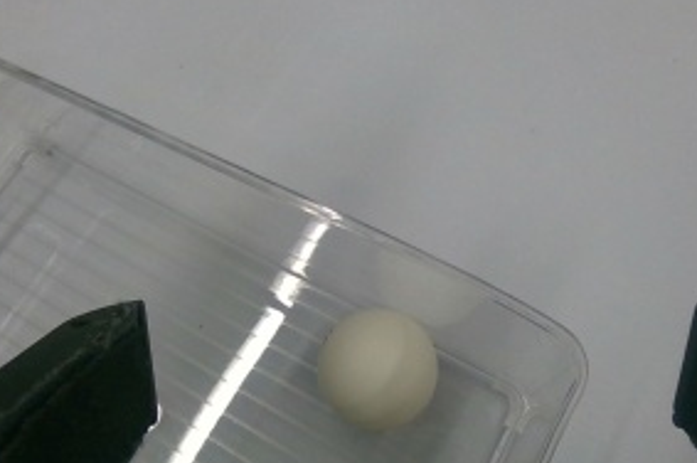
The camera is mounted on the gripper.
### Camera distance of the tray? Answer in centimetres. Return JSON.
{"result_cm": 25.1}

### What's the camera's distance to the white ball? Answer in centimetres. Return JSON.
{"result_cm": 16.8}

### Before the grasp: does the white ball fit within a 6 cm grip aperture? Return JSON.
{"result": true}

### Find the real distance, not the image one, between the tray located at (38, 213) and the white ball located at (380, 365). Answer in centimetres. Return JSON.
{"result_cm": 18.9}

